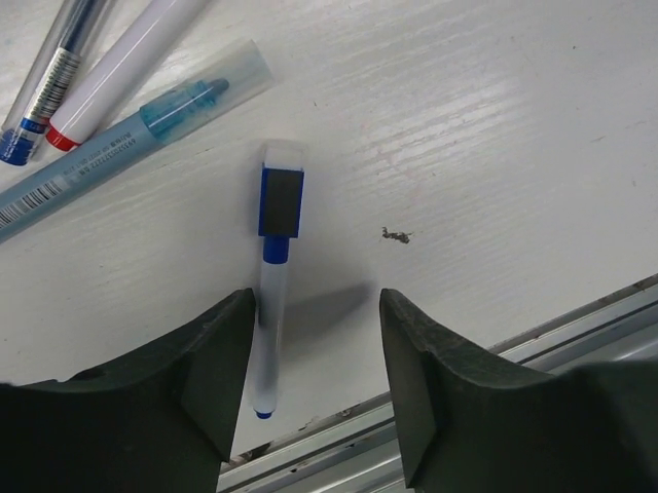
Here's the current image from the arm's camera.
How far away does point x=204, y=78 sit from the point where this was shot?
117 millimeters
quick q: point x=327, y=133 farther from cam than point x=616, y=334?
no
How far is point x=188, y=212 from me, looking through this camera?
134 millimeters
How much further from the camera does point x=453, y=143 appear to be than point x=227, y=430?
25 millimeters
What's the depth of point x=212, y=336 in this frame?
100 millimeters
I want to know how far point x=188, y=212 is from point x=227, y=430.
70 millimeters
